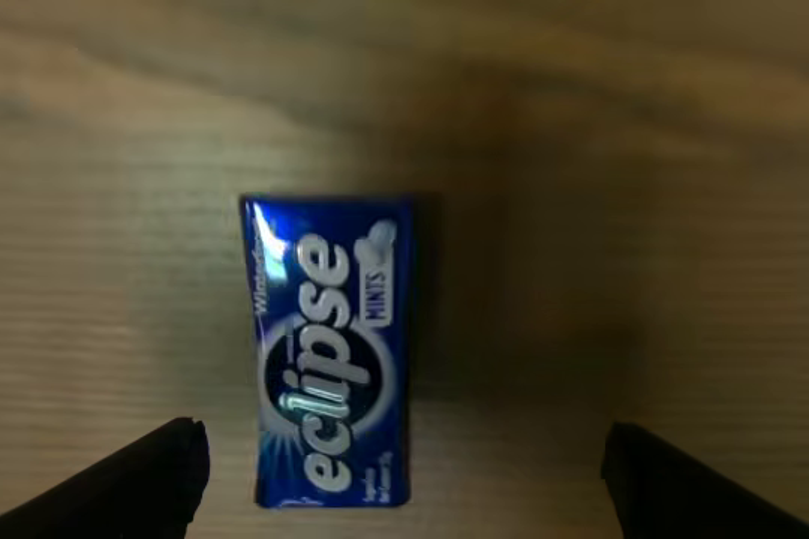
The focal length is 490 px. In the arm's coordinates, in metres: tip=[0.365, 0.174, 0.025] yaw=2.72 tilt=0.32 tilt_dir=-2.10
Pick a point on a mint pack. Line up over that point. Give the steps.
Mint pack: pixel (333, 373)
Going straight down, the gripper lands at: (410, 388)
Gap right in the image ≈ -0.018 m
Gap up in the image ≈ 0.004 m
Image right, in the arm's axes = (cos(yaw), sin(yaw)) = (cos(2.72), sin(2.72)) = (-0.912, 0.409)
Image up, in the arm's axes = (-sin(yaw), cos(yaw)) = (-0.409, -0.912)
Move = gap right · image right + gap up · image up = -0.018 · (-0.912, 0.409) + 0.004 · (-0.409, -0.912) = (0.015, -0.011) m
Target = tip + move = (0.365, 0.174) + (0.015, -0.011) = (0.380, 0.163) m
Length of the move = √(0.015² + (-0.011)²) = 0.019 m
Lined up to begin with (within 0.02 m)? 0.019 < 0.02, so yes
